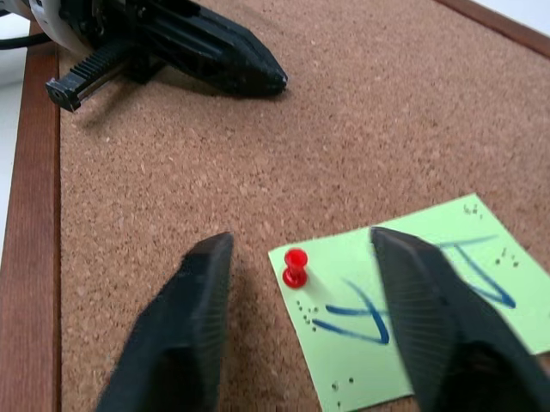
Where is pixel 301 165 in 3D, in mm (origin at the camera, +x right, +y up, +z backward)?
(13, 17, -141)

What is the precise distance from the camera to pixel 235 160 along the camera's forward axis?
144 millimetres

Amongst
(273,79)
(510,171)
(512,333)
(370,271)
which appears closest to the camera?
(512,333)

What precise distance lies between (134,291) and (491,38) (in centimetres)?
24.2

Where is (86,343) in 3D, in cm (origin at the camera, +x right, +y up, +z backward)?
(-5.4, -4.0, -9.8)

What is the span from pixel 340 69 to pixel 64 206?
153 millimetres

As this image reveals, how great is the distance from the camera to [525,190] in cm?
12.8

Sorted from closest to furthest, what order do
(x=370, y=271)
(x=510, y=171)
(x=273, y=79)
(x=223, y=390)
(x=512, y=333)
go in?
(x=512, y=333) < (x=223, y=390) < (x=370, y=271) < (x=510, y=171) < (x=273, y=79)

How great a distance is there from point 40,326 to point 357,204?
0.11m

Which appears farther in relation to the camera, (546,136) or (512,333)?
(546,136)

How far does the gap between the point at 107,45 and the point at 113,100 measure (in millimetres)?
27

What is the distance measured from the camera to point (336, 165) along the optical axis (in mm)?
141

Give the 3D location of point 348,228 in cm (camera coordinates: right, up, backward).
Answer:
(2.8, -0.8, -12.0)

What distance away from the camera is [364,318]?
100 mm

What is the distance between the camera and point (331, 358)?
3.66 inches

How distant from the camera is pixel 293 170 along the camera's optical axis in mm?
139

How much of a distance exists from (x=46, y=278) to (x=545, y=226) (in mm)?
171

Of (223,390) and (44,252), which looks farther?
(44,252)

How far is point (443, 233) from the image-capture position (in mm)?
117

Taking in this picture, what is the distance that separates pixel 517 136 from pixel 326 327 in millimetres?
124

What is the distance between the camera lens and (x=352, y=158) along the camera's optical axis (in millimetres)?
142

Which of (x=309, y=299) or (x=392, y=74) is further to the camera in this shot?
(x=392, y=74)

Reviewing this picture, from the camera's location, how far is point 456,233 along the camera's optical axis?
11.7 centimetres
